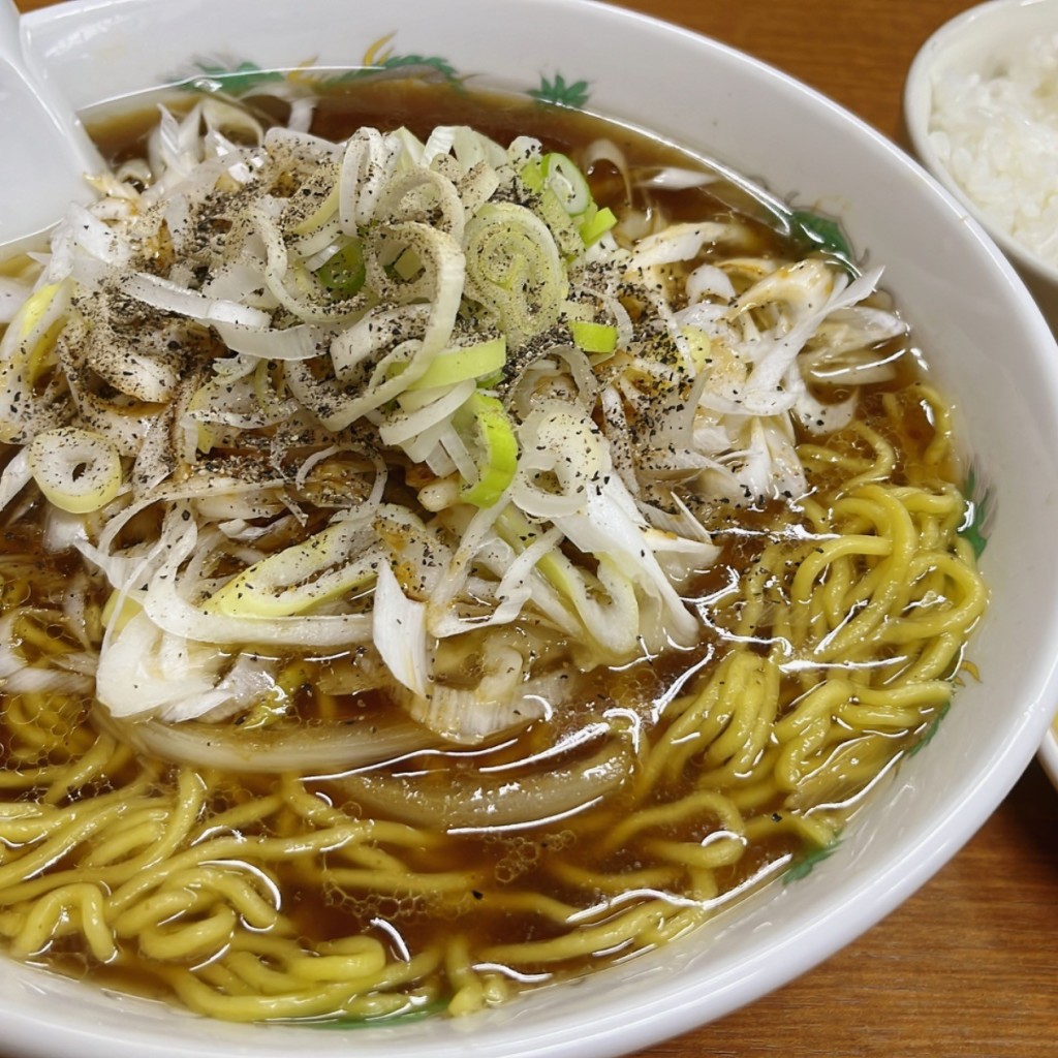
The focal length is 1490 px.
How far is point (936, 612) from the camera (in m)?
0.276
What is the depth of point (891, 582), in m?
0.280
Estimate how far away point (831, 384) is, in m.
0.310
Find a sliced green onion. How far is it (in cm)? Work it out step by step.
Position in the image: (301, 574)
Opposite edges: (208, 611), (375, 552)
Apparent span = √((375 - 208)² + (611 - 552)²) = 177 px
Physical span ≈ 3.2 cm
Depth = focal length × physical span / apparent span = 1490 × 3.2 / 177 = 26.9 cm
